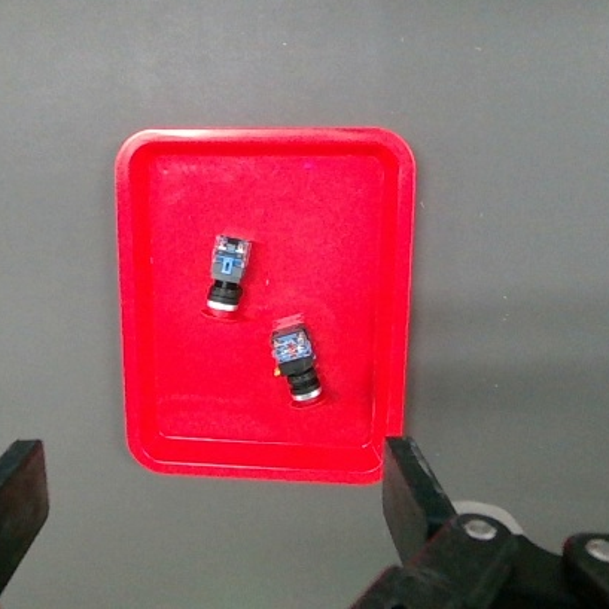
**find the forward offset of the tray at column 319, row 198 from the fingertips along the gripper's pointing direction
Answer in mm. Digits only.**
379

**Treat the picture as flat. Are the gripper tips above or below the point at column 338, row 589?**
above

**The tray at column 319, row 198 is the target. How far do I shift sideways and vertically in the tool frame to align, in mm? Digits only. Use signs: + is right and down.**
(71, -84)

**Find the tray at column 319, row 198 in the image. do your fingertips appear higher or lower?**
lower

